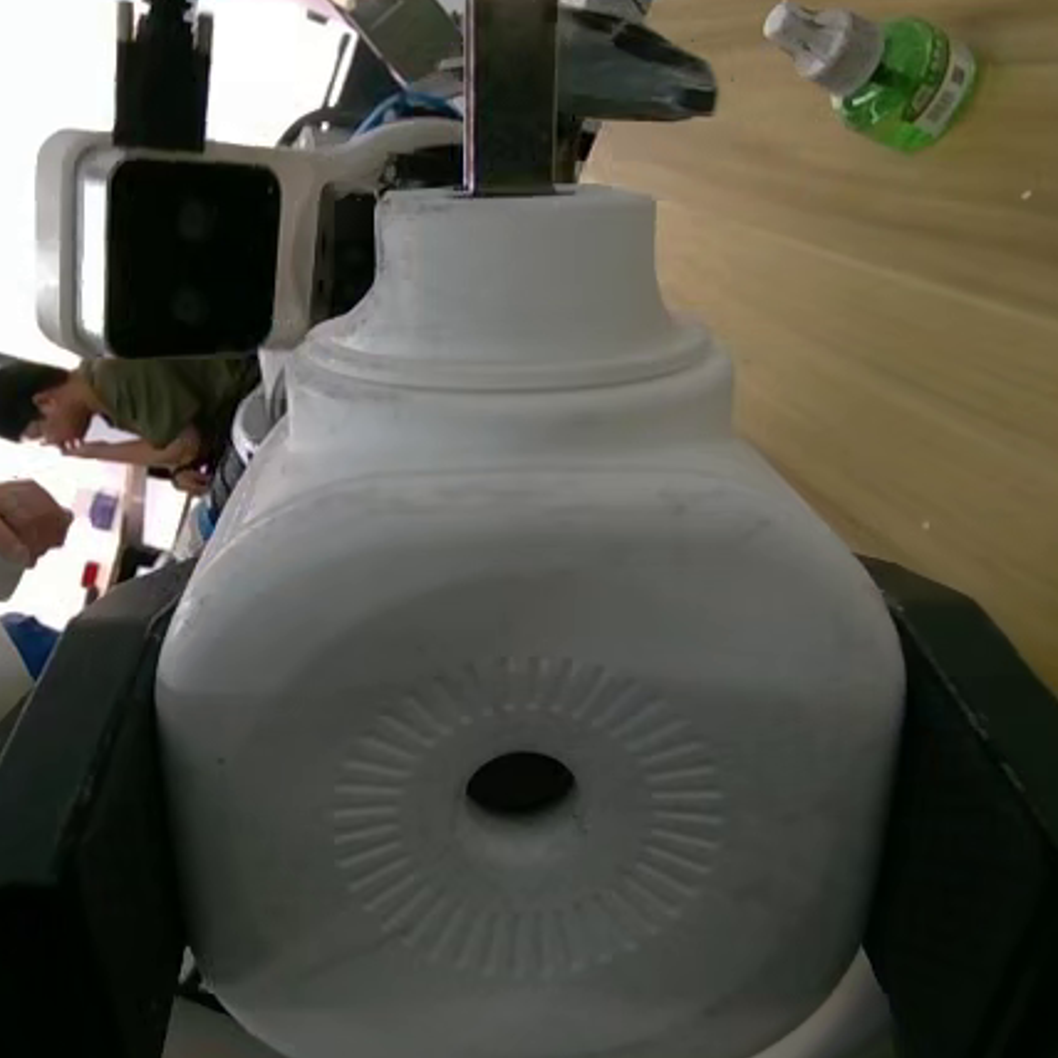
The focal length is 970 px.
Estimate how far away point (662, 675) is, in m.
0.069
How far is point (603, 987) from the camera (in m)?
0.077
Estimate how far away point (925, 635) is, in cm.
7.4
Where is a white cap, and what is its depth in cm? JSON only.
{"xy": [836, 45], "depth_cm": 34.5}
